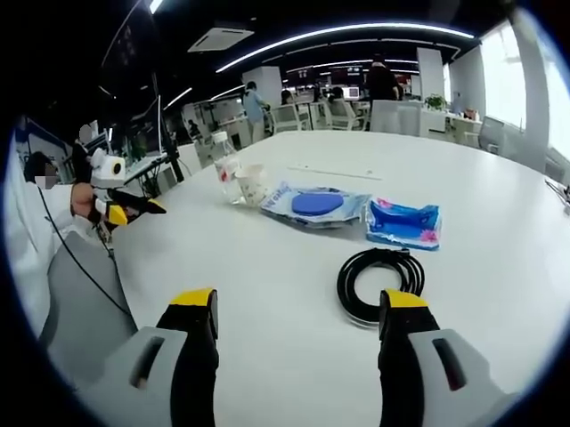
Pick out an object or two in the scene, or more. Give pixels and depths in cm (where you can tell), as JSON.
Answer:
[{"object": "cable", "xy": [378, 283]}, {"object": "disc bag", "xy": [316, 205], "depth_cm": 35.7}, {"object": "bottle", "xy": [223, 167], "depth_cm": 39.4}]

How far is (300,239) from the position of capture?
311 mm

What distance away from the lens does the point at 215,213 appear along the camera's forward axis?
1.414 ft

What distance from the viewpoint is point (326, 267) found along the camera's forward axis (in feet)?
0.831

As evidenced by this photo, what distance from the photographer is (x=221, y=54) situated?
317.4 centimetres

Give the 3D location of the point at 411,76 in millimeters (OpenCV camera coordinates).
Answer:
(3469, -3883, 3742)

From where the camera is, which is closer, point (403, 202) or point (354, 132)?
point (403, 202)

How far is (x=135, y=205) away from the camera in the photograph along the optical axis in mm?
278

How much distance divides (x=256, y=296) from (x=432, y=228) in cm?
30.0

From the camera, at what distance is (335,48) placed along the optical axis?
152.23 inches

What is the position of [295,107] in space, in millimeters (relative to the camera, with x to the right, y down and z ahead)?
(3, -1620, 2732)

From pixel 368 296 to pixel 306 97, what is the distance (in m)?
3.786

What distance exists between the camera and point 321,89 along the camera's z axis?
10.043 feet

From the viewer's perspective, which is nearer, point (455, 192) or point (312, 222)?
point (312, 222)

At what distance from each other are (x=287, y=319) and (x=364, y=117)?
3118mm

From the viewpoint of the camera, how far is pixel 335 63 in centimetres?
414.8

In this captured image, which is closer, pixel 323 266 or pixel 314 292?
pixel 314 292

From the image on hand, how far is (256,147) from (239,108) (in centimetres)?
495.7
